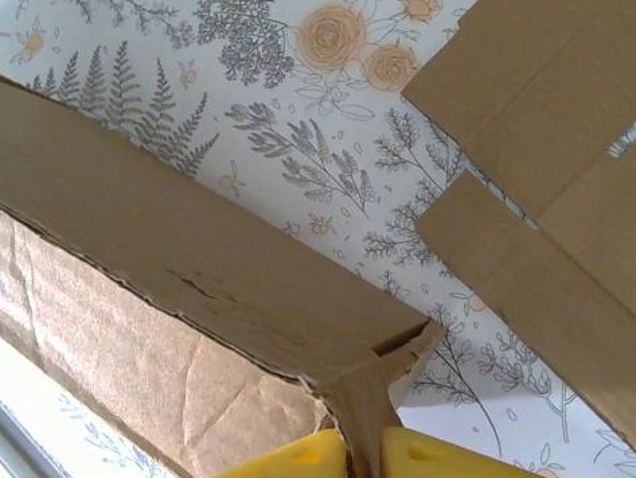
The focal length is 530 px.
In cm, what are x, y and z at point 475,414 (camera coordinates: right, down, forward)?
(8.1, 9.0, 26.2)

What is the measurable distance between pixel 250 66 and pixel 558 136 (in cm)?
18.2

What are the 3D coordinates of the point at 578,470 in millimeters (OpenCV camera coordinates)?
(128, 113, 244)

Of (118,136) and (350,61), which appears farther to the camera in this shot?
(118,136)

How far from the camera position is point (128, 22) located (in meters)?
0.354

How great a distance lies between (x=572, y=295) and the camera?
25.1 cm

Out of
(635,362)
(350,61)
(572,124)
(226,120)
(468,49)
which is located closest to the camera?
(635,362)

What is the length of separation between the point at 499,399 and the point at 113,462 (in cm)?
23.1

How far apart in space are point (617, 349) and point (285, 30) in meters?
0.254

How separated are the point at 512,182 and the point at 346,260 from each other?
0.098 m

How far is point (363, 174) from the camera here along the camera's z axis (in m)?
0.294

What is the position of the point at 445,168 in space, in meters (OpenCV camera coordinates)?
(0.069, -0.038, 0.281)

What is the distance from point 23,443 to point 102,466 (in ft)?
0.197

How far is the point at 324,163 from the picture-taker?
0.301 metres

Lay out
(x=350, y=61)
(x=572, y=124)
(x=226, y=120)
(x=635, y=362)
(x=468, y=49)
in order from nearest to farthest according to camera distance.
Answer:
(x=635, y=362)
(x=572, y=124)
(x=468, y=49)
(x=350, y=61)
(x=226, y=120)

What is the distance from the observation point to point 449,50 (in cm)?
28.4

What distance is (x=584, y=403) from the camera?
24.7cm

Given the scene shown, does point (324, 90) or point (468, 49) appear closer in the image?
point (468, 49)

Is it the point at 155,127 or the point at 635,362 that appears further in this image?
the point at 155,127

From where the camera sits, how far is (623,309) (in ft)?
0.800

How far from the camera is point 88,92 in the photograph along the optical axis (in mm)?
357

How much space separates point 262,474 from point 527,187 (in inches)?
9.07

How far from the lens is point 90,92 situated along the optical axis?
0.357 m
